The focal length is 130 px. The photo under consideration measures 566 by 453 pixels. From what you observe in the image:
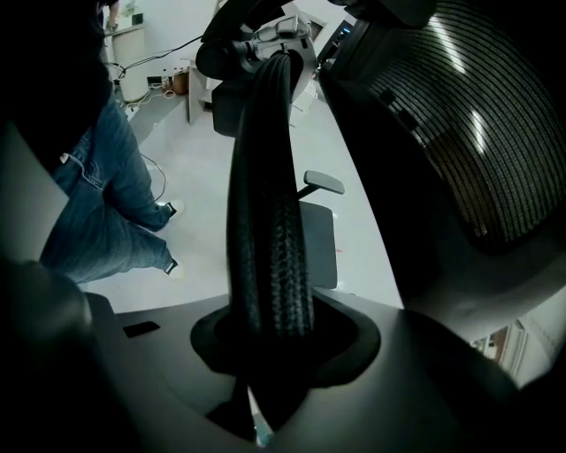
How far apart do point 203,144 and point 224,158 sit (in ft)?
0.93

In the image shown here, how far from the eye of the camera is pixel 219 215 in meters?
1.02

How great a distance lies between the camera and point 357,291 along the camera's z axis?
1.31m

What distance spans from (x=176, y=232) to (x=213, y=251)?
1.053 ft

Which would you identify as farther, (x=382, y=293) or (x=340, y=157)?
(x=340, y=157)

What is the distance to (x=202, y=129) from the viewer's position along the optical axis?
115.5 centimetres

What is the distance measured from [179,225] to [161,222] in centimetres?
13.3

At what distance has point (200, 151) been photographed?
3.562 ft

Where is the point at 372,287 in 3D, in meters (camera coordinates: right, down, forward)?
(1.087, 0.807, 1.409)

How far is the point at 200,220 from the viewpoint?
0.94 m

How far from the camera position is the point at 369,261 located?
5.042 feet

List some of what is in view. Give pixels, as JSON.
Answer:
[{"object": "textured armrest", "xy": [325, 182]}]

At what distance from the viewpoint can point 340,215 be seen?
1.60 meters

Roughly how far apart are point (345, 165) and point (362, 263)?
1536mm

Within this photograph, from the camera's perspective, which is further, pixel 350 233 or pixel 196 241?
pixel 350 233

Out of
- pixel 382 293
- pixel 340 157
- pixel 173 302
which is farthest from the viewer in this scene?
pixel 340 157

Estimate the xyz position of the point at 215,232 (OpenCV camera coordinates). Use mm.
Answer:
(-547, 73, 961)

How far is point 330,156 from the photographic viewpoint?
187.3 centimetres
